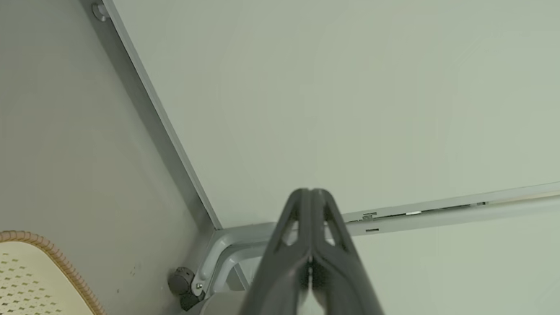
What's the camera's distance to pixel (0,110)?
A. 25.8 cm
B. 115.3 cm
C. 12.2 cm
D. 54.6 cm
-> D.
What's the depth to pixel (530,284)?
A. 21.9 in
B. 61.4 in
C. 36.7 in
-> C.
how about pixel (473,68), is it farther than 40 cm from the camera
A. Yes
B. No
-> A.
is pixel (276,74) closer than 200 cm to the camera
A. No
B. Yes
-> B.
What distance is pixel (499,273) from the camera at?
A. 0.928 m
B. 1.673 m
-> A.
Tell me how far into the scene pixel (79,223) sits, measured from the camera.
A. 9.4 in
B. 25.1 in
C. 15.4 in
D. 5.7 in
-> B.
